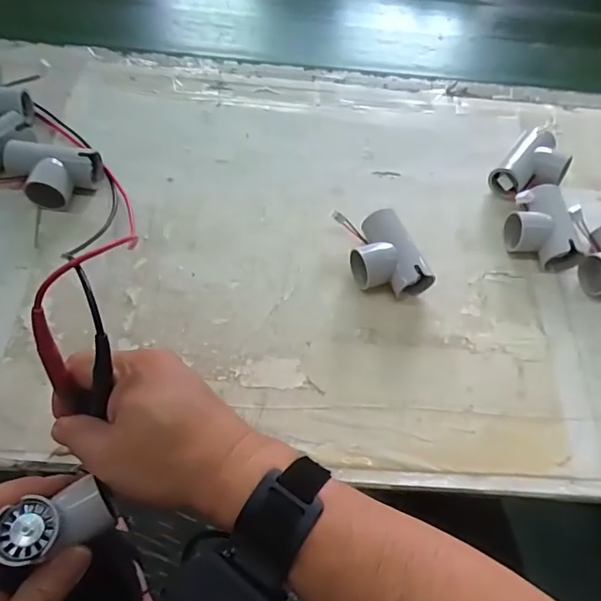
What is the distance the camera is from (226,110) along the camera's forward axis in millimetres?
517

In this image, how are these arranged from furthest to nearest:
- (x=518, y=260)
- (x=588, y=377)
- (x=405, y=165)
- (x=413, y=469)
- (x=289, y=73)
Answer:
(x=289, y=73) → (x=405, y=165) → (x=518, y=260) → (x=588, y=377) → (x=413, y=469)

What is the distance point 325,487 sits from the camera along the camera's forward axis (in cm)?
26.8

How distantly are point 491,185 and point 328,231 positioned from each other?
6.80 inches

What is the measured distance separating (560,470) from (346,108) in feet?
1.29

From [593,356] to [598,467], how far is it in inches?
3.59

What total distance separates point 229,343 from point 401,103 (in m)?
0.33

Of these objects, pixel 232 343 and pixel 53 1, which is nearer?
pixel 232 343

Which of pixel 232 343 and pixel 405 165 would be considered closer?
pixel 232 343

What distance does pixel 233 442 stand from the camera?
0.28 m

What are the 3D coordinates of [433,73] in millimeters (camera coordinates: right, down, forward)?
(154, -263, 580)

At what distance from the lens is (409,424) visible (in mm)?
372

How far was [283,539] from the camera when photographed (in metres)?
0.26

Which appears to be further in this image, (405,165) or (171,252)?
(405,165)

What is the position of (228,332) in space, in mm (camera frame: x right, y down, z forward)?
(-57, 26, 398)

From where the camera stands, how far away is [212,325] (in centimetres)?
39.9

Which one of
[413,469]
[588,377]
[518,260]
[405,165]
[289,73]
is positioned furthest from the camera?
[289,73]

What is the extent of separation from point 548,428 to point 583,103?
1.318ft

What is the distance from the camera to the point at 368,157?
502 millimetres

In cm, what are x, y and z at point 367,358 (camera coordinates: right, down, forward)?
(5.3, 4.6, 39.6)

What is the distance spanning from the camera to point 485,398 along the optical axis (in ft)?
1.26

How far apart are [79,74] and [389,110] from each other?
1.055 feet

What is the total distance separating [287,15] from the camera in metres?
0.64
